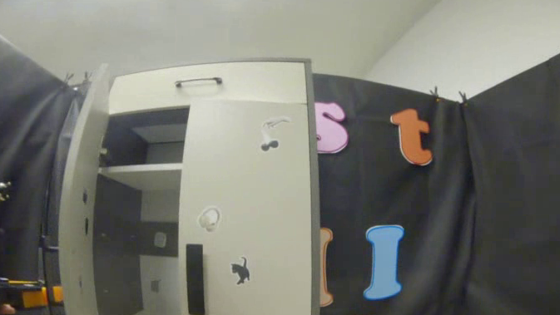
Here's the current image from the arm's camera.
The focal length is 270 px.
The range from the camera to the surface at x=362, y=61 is 263 cm.
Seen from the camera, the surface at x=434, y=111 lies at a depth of 113 cm.
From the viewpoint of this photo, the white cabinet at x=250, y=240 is 47 cm away.
